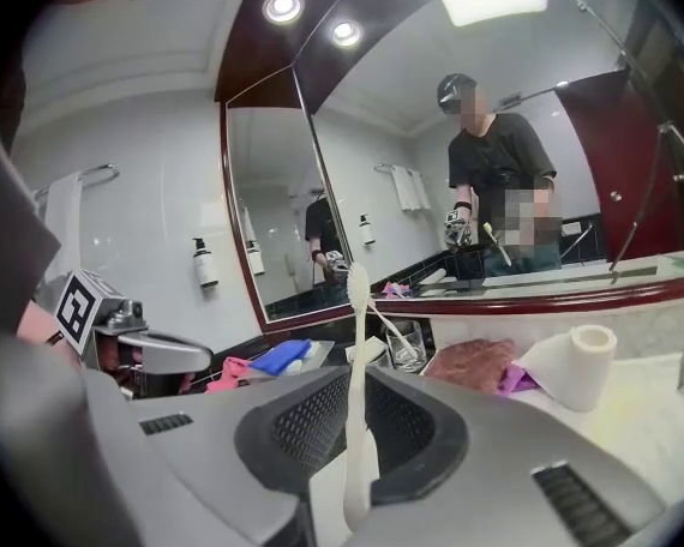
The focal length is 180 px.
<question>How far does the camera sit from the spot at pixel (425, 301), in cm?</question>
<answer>37</answer>
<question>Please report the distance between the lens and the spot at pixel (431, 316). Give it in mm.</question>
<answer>359</answer>
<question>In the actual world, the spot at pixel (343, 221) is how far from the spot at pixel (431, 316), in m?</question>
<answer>0.72</answer>
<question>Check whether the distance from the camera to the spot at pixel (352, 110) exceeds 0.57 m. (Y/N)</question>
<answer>Y</answer>
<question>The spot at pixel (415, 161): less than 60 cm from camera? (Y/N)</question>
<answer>N</answer>
